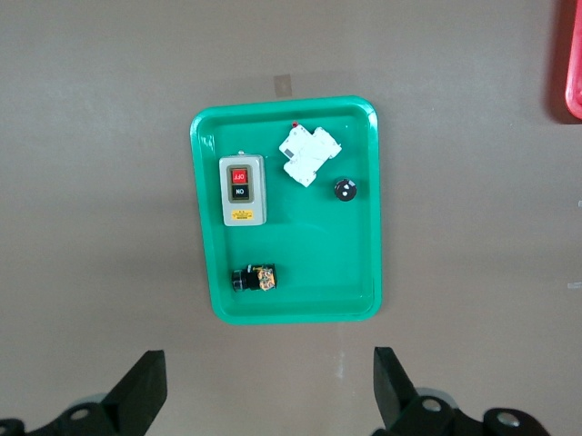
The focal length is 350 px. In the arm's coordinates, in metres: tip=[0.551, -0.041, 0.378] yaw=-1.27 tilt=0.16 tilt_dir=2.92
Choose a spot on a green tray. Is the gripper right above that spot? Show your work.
Green tray: pixel (322, 241)
Where the gripper would land: (307, 205)
Gap right in the picture ≈ 0.022 m
Gap up in the picture ≈ -0.056 m
Picture right, in the arm's axes = (cos(yaw), sin(yaw)) = (cos(-1.27), sin(-1.27)) = (0.296, -0.955)
Picture up, in the arm's axes = (-sin(yaw), cos(yaw)) = (0.955, 0.296)
Move = gap right × picture right + gap up × picture up = 0.022 × (0.296, -0.955) + (-0.056) × (0.955, 0.296) = (-0.047, -0.038) m
Target = tip + move = (0.551, -0.041) + (-0.047, -0.038) = (0.504, -0.079) m
Distance to move = √((-0.047)² + (-0.038)²) = 0.060 m
Lined up (within 0.02 m)? 0.060 ≥ 0.02, so no
